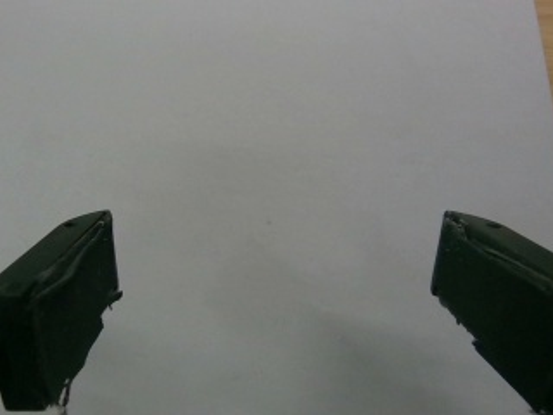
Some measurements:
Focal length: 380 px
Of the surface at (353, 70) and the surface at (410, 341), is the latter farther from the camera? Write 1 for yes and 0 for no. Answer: 0
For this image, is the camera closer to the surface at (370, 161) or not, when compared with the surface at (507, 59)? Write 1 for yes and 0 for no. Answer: 1
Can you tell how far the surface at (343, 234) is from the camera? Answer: 159 millimetres.
